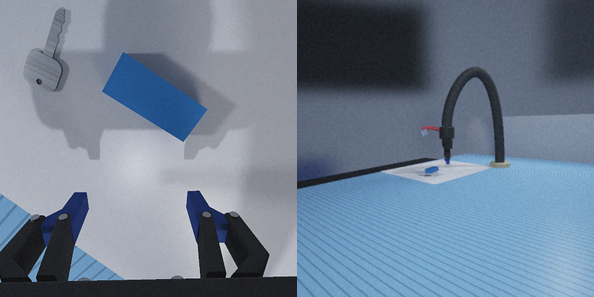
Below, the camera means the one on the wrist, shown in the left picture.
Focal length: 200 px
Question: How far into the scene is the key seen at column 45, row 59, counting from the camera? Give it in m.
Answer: 0.139 metres.

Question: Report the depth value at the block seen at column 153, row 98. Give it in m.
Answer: 0.136 metres.

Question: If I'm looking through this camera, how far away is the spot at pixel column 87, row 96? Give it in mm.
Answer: 151 millimetres.

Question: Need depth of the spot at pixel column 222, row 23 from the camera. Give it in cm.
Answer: 13.5 centimetres.

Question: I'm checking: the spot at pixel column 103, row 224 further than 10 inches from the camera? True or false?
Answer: False.

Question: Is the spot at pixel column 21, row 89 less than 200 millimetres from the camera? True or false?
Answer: True.

